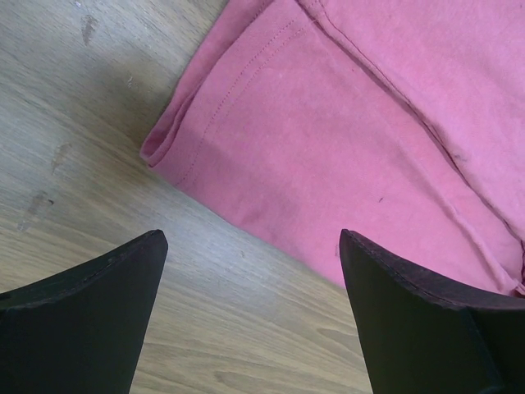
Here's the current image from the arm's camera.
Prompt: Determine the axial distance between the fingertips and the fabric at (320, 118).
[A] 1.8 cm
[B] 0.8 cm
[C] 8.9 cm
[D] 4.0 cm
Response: [C] 8.9 cm

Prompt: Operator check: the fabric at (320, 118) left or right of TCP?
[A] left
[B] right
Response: [B] right

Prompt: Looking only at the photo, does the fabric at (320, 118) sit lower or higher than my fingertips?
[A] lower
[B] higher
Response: [B] higher

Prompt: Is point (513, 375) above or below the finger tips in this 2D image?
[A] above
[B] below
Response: [B] below

